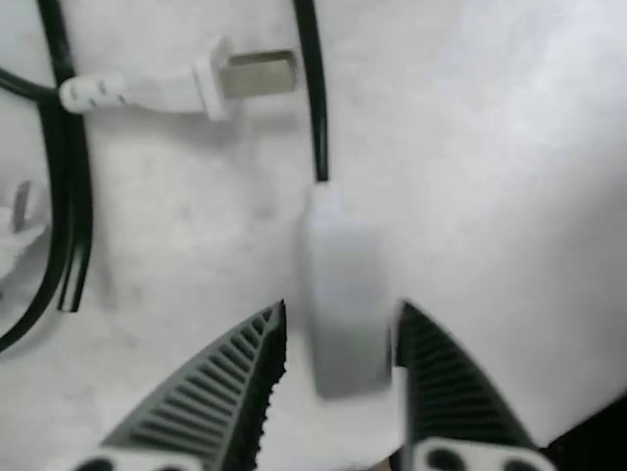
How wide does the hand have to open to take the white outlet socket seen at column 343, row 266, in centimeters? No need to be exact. 3
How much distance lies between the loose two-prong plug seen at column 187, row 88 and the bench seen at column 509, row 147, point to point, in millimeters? 83
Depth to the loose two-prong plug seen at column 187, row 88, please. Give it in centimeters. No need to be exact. 9
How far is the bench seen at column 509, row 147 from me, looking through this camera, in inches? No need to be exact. 5
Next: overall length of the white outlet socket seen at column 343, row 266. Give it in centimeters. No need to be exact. 6
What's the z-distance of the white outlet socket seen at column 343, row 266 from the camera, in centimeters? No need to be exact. 12
